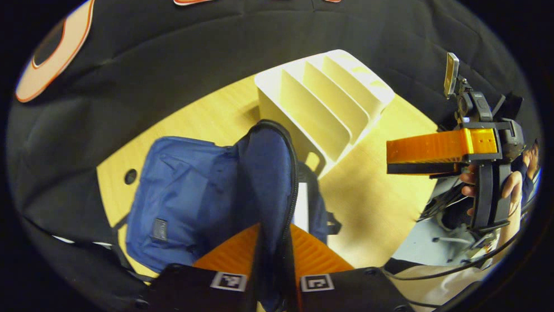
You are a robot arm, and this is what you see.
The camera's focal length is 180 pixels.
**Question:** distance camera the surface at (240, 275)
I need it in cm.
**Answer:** The camera is 6.4 centimeters from the surface at (240, 275).

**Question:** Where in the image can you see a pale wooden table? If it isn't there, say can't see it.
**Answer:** (373, 202)

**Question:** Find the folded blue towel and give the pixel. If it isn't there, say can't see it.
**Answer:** can't see it

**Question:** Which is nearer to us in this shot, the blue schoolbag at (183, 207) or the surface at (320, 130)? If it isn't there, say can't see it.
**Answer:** The closer one is the blue schoolbag at (183, 207).

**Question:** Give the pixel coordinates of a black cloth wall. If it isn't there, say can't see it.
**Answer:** (150, 45)

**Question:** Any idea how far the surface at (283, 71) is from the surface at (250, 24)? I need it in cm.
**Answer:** Best guess: 24.0 centimeters.

